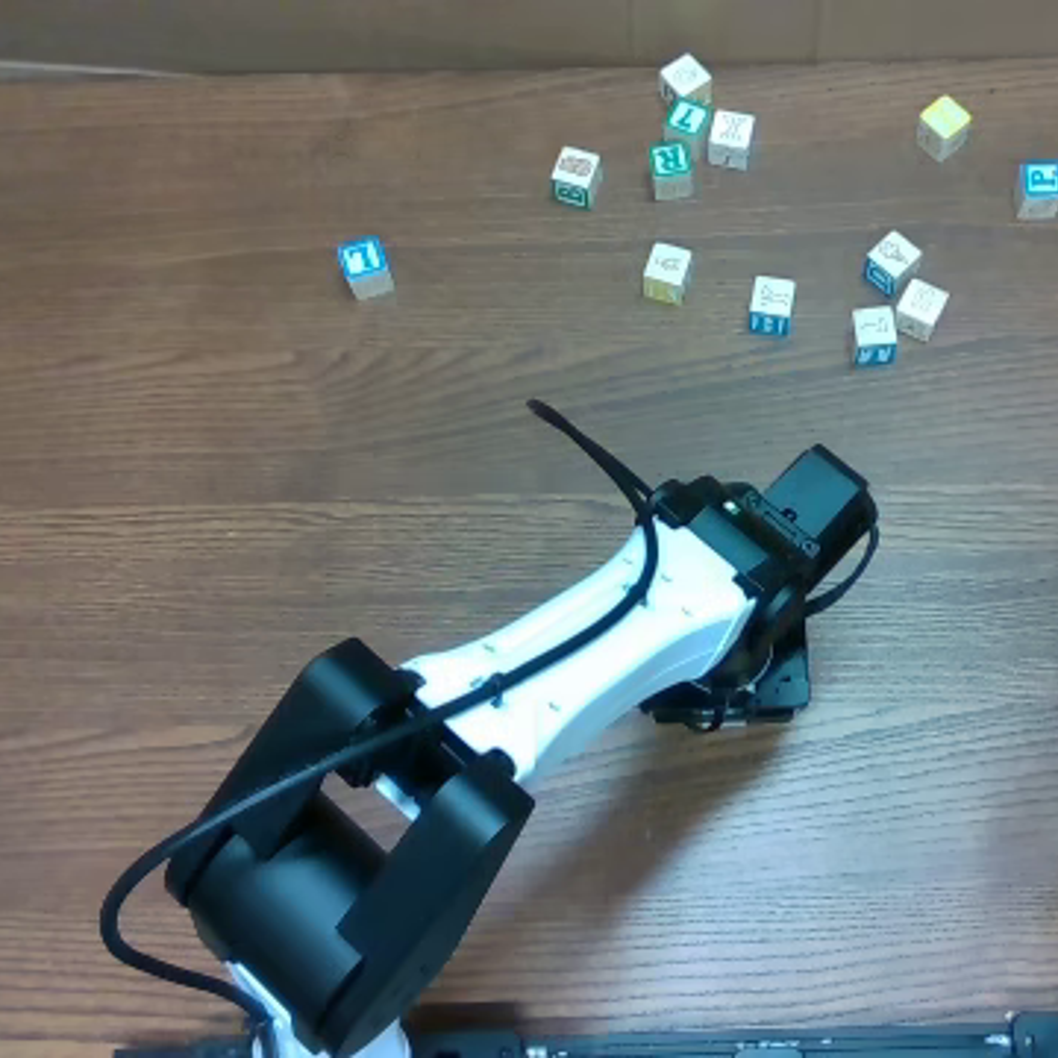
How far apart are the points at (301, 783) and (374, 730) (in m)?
0.04
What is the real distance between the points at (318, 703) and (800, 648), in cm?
38.6
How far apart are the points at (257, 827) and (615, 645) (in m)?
0.15
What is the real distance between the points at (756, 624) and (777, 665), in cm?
16.4
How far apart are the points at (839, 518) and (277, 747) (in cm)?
34.0
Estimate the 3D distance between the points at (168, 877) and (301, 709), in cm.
8.4
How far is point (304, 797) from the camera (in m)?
0.46
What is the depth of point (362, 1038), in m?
0.48
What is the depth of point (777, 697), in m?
0.78
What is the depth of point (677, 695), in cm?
78.2
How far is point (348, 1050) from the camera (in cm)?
47.0
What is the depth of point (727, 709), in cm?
77.8
